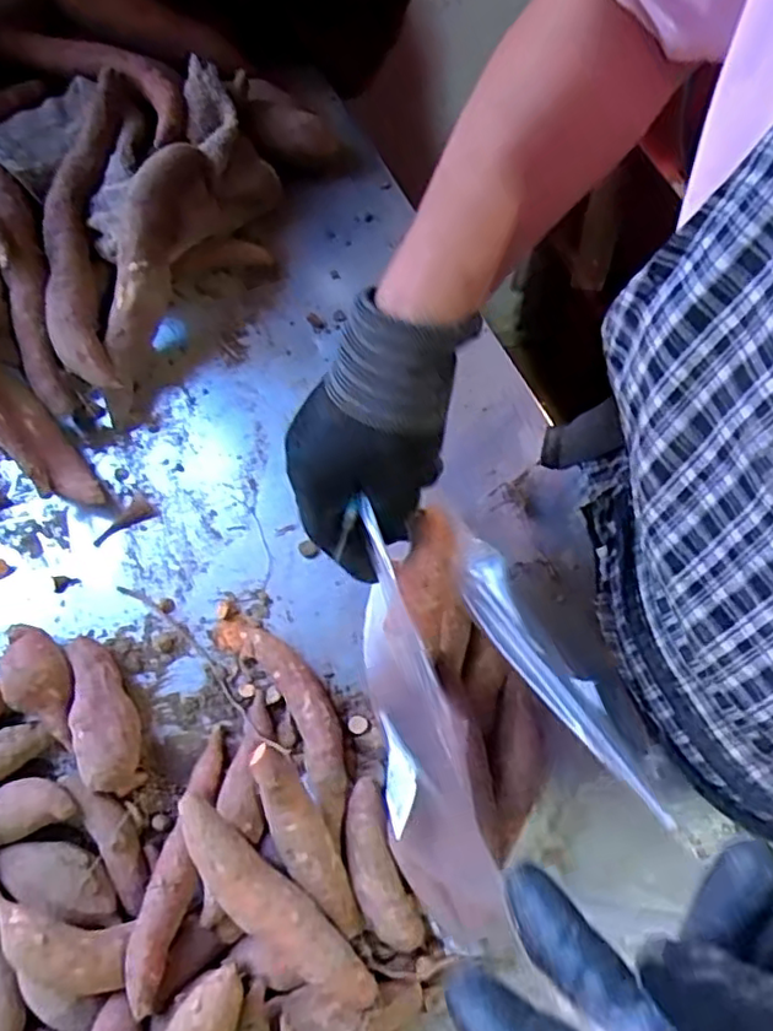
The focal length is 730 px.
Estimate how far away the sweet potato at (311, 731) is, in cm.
45.5
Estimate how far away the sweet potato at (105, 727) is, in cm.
45.4
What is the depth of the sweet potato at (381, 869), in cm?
42.0
